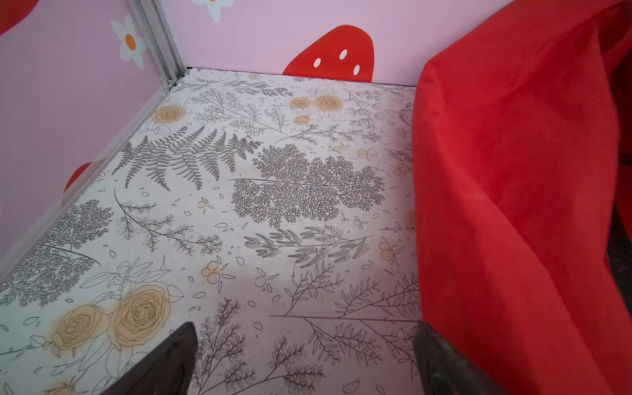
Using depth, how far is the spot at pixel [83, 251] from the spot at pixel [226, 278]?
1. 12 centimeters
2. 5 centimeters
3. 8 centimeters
1
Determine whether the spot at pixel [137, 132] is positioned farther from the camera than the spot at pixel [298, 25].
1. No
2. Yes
1
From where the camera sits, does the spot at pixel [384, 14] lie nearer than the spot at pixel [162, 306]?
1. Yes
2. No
2
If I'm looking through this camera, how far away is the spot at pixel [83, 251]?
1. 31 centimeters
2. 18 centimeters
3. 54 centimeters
2
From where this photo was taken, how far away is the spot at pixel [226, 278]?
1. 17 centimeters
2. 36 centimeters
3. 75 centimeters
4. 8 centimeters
1
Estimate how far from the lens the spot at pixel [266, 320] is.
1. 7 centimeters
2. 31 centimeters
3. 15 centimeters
3
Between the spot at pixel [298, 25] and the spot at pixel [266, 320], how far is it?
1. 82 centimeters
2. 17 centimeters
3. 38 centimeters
3
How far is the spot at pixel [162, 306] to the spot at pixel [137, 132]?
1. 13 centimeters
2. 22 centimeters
2
